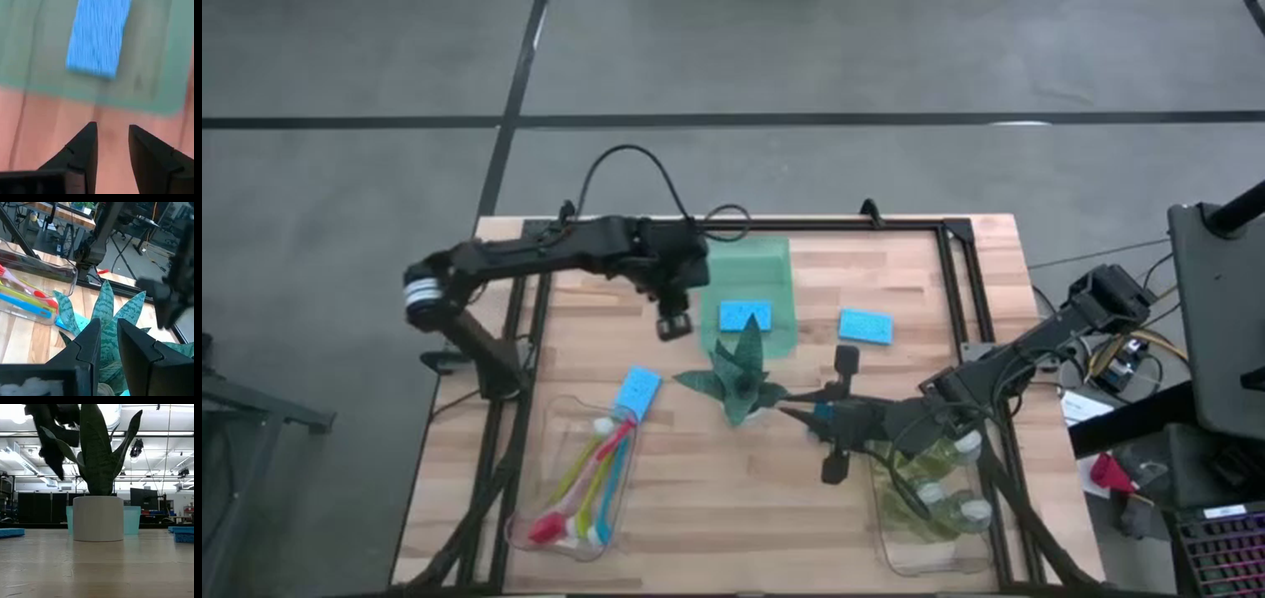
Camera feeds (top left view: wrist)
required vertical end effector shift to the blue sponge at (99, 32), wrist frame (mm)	up by 50
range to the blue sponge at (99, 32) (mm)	230
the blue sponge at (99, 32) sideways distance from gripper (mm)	left by 7
